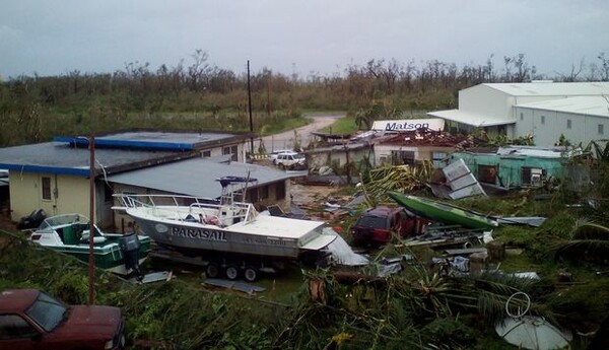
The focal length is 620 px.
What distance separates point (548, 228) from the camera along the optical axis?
1625cm

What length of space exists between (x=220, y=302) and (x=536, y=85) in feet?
132

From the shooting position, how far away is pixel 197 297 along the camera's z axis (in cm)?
1075

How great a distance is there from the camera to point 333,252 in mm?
15336

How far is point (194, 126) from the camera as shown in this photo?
49.7 m

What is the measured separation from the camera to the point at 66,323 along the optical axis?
9227mm

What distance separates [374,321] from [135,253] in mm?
6988

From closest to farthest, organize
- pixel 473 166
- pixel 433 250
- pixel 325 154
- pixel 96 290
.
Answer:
pixel 96 290, pixel 433 250, pixel 473 166, pixel 325 154

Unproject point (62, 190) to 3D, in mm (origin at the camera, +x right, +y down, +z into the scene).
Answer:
(-7607, 478, 19438)

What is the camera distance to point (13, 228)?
19.1 m

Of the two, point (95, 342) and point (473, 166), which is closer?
point (95, 342)

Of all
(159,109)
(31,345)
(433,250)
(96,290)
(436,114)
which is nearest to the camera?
(31,345)

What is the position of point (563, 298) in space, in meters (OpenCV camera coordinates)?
(4.32, 2.06, 10.30)

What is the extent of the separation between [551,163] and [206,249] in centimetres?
1383

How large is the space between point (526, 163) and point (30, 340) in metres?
19.0

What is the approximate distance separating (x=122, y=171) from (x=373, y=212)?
26.1 ft

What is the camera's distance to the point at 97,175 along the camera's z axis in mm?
18344

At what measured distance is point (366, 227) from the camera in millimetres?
16922

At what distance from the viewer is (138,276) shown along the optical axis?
14.6 meters

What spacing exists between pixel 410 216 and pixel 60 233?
9.78 metres

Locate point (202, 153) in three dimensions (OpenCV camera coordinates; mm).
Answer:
(-3942, -824, 23906)

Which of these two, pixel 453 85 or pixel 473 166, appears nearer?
pixel 473 166

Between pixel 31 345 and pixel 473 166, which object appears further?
pixel 473 166
